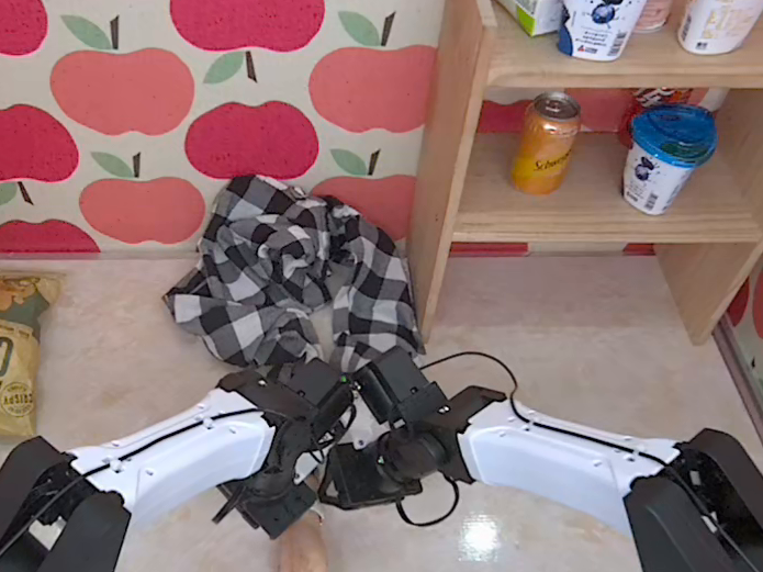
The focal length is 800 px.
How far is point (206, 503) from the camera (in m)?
0.97
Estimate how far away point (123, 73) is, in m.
1.04
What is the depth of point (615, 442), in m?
0.58
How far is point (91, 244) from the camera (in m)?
1.26
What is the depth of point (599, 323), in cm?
116.3
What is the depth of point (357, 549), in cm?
93.0
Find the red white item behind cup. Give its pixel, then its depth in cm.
(710, 98), 106.5 cm
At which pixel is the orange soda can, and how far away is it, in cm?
(548, 129), 93.3 cm
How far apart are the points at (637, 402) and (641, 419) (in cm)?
3.4
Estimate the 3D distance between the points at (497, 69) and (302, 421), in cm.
40.9
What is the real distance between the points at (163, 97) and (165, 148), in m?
0.08
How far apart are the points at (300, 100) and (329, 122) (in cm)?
5.6
